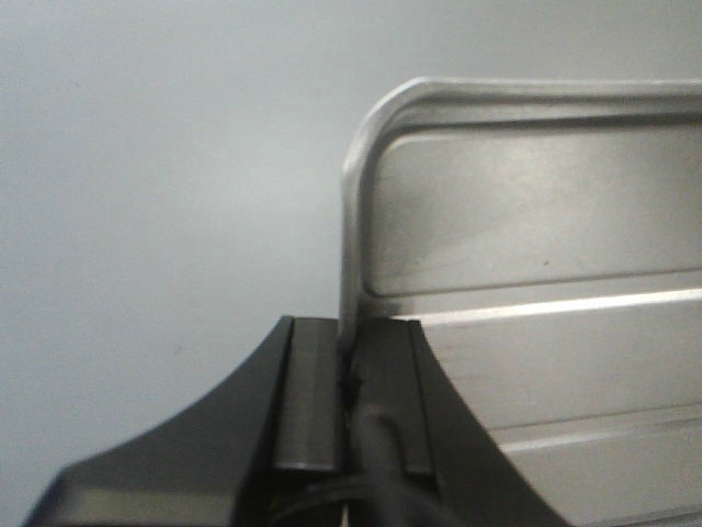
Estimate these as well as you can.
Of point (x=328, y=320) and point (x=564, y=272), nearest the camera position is point (x=328, y=320).
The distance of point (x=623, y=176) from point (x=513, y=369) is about 6.5 cm.
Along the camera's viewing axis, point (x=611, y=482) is 18.2 cm out.
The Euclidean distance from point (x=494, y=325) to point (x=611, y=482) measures 7.4 cm.
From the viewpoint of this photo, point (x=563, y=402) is 17.4 cm away.
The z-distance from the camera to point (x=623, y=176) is 15.7 cm.
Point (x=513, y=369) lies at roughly 16.6 cm from the camera.
